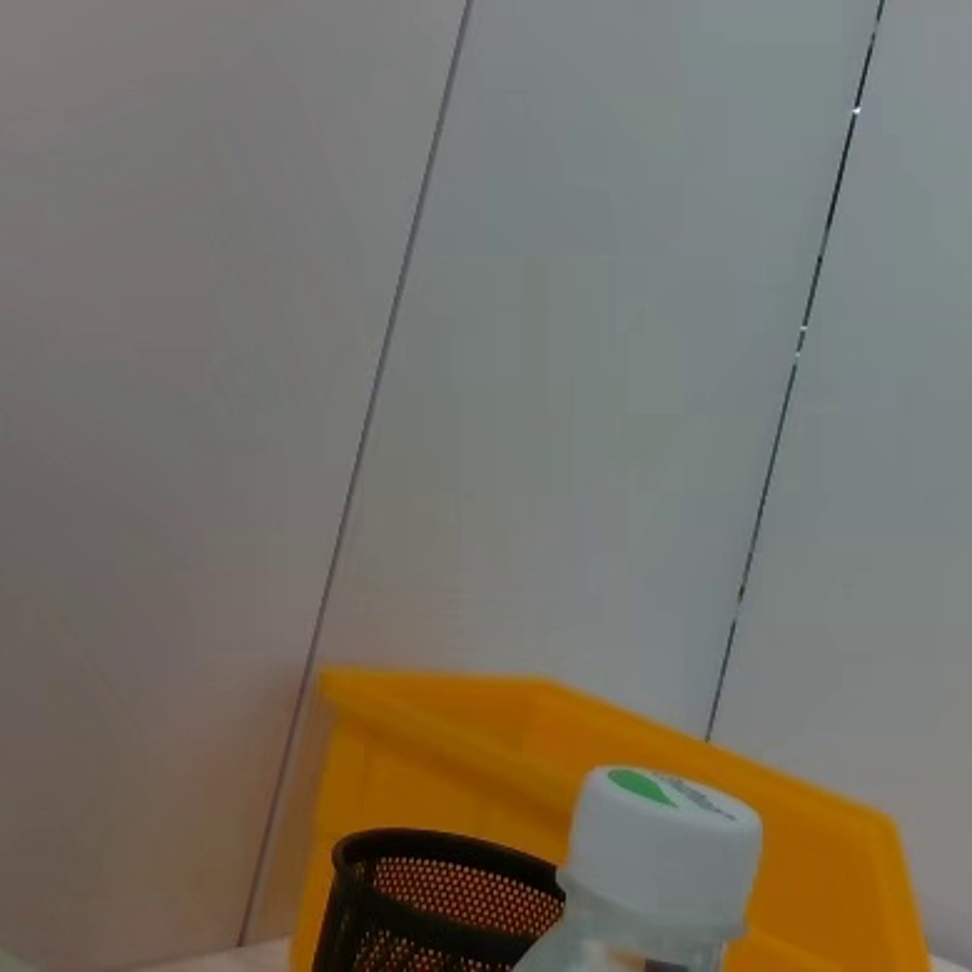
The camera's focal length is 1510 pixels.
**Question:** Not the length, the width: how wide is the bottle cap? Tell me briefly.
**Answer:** roughly 0.030 metres

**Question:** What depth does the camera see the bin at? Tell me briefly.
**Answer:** The camera is 0.687 metres from the bin.

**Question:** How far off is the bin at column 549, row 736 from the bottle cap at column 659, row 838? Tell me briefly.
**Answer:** I get 0.450 metres.

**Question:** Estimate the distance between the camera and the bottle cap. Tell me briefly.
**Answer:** Depth: 0.245 metres.

